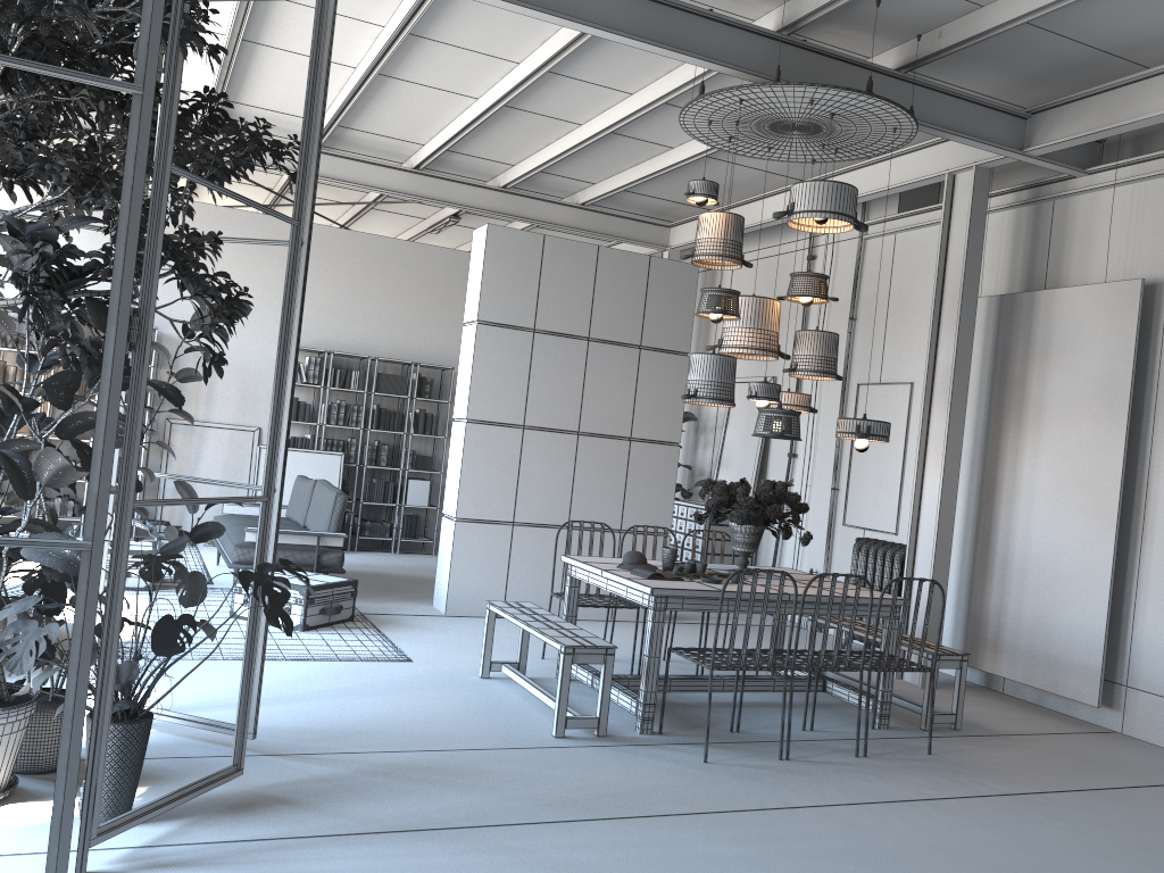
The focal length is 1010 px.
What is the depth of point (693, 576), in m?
6.073
